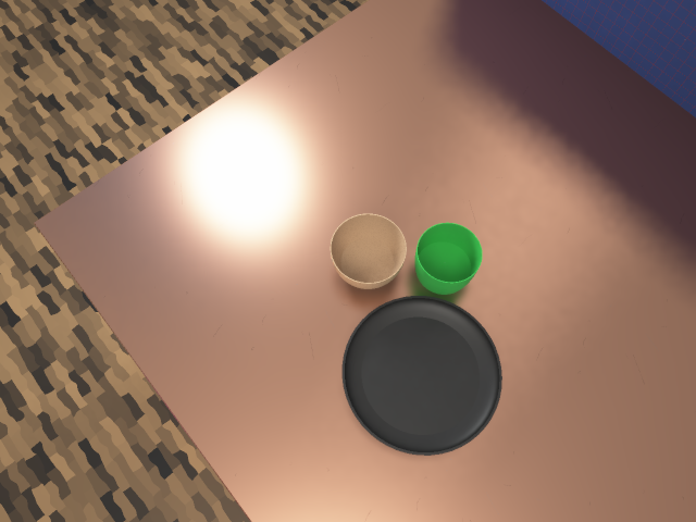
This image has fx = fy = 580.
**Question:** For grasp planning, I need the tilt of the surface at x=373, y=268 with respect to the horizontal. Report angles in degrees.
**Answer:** 0 deg

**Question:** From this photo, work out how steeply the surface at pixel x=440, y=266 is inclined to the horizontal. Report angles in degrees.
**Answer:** 0 deg

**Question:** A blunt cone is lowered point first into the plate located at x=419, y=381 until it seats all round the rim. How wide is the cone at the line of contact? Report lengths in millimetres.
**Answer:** 254 mm

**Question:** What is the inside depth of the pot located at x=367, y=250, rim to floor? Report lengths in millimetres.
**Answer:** 65 mm

